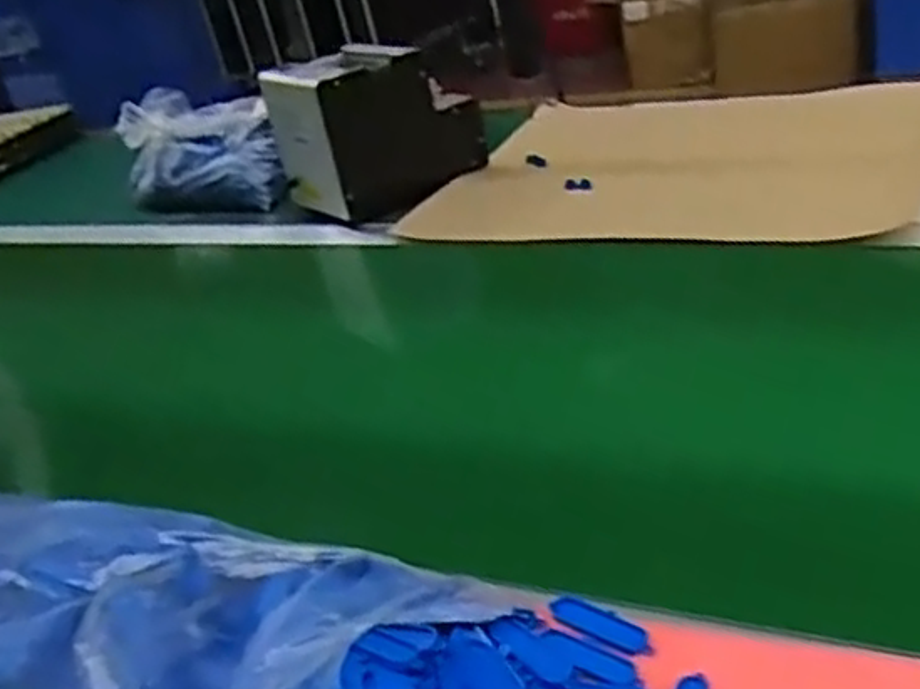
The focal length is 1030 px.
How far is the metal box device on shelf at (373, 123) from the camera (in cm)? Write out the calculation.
Edge pixels: (280, 158), (476, 100)
True size ≈ 21.4 cm
Size in the image = √((476 - 280)² + (158 - 100)²) = 204 px
Distance from the camera = focal length × true size / size in the image = 1030 × 21.4 / 204 = 108.0 cm
